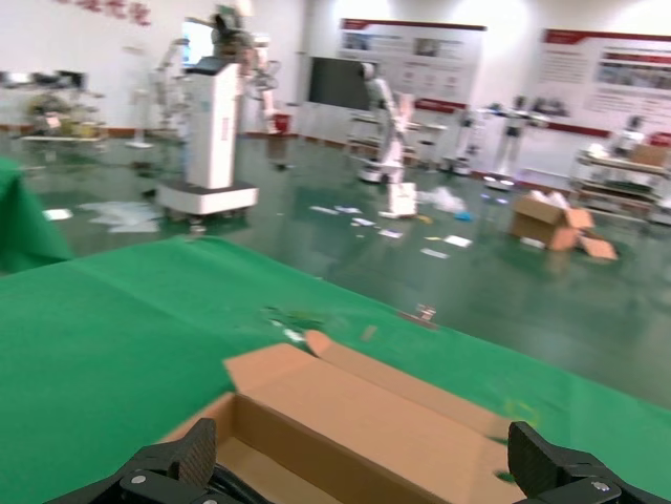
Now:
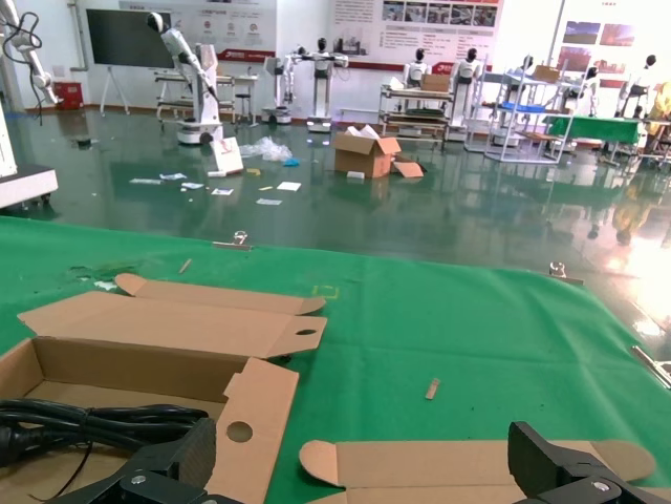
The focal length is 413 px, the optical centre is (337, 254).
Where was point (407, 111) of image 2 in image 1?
[606, 182]
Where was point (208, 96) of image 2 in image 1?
[394, 139]
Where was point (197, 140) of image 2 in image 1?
[376, 178]
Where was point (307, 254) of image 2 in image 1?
[499, 353]
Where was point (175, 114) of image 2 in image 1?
[360, 152]
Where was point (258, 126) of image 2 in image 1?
[435, 173]
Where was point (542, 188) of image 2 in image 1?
out of view
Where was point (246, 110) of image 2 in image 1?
[426, 157]
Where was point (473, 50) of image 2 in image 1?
out of view
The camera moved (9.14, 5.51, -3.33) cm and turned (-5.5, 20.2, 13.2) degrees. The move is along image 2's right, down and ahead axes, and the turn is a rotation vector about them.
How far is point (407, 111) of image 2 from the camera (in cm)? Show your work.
Same point in image 1: (606, 182)
Lens distortion: small
Without the rotation = (606, 182) rotated by (5.5, -20.2, -13.2) degrees = (412, 115)
Shift in x = 412 − 407 = 5 px, too small to triangulate
Depth by eye ≈ 530.7 cm
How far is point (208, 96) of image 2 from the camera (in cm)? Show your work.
Same point in image 1: (394, 139)
Lens distortion: small
Without the rotation = (394, 139) rotated by (5.5, -20.2, -13.2) degrees = (213, 98)
Shift in x = 213 − 208 = 5 px, too small to triangulate
Depth by eye ≈ 452.2 cm
